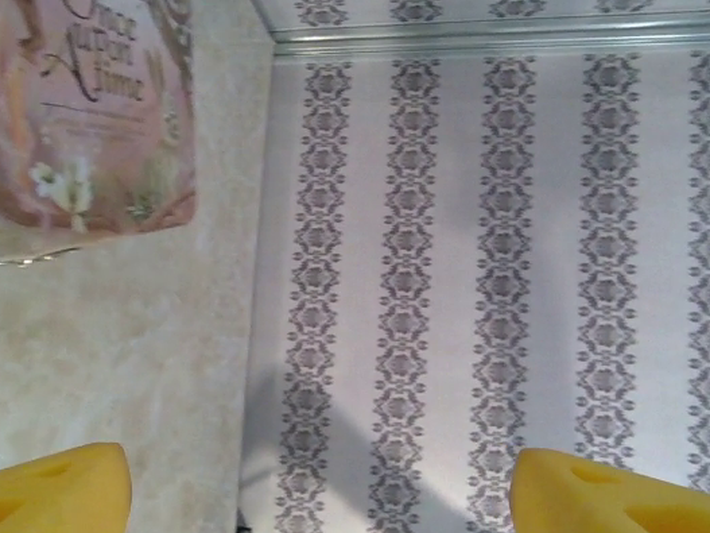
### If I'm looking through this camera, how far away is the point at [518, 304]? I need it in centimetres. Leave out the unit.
74.8

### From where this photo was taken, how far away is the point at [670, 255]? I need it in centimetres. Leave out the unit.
73.2

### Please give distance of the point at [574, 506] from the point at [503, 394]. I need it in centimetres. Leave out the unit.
69.7

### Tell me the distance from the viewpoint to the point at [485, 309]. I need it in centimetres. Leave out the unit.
75.2

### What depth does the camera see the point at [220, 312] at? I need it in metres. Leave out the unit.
0.609

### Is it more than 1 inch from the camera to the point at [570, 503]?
yes

